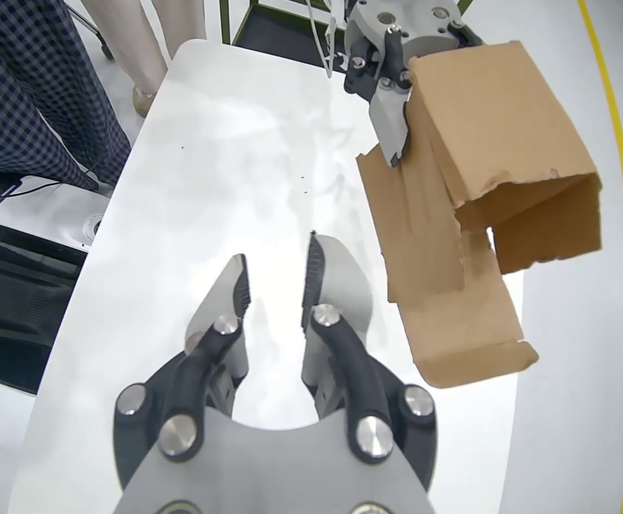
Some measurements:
1. How far would I have to move to get from the spot at (273, 375) to the spot at (502, 84) in a straight line? Measure in mm.
332 mm.
2. depth check: the spot at (342, 176) vs the spot at (120, 301), which is farther
The spot at (342, 176).
3. What is the true 3D distance from the spot at (219, 356) to the spot at (342, 176)? Measure in mm.
358 mm.
4. What's the camera's distance to the spot at (273, 375)? Measure in mm.
317 mm.
5. ok so the spot at (131, 36) and the spot at (219, 356), which one is further away from the camera in this shot
The spot at (131, 36).
6. From this vantage point, how far off is the spot at (502, 84)? Measure in mm.
131 mm.
7. How far back from the lens is the spot at (72, 358)? Measure in mm.
279 mm.
8. Taking depth into account, what's the distance between the spot at (131, 36) and the spot at (72, 358)? Measure in mm.
779 mm.
